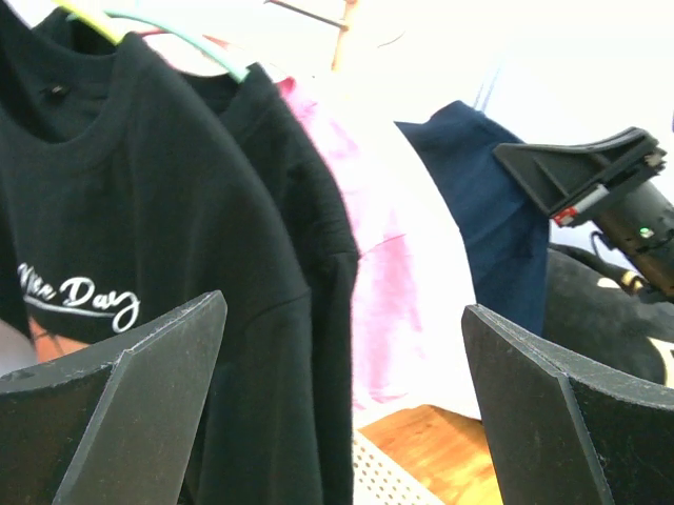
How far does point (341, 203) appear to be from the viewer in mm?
251

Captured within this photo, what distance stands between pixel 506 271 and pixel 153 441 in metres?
0.391

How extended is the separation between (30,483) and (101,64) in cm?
26.2

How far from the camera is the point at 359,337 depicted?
0.345m

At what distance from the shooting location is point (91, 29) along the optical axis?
28.5 centimetres

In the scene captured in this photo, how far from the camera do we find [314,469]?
21.9 cm

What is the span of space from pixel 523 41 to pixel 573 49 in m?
0.109

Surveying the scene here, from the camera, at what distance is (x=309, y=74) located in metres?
0.335

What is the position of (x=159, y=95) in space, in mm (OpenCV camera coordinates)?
(-96, -84, 213)

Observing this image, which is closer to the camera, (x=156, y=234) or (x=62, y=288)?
(x=156, y=234)

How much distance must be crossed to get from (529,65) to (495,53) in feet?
0.280

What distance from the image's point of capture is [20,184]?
0.288m

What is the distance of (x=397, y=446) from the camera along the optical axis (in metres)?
0.662

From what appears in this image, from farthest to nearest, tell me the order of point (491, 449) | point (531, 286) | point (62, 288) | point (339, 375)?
point (531, 286) → point (62, 288) → point (339, 375) → point (491, 449)

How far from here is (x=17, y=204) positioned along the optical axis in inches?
11.69

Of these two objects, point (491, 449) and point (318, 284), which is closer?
point (491, 449)

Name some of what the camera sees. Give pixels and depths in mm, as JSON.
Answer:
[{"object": "navy t-shirt", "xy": [487, 206], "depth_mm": 406}]

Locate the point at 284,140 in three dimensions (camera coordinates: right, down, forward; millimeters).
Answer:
(-35, -70, 249)
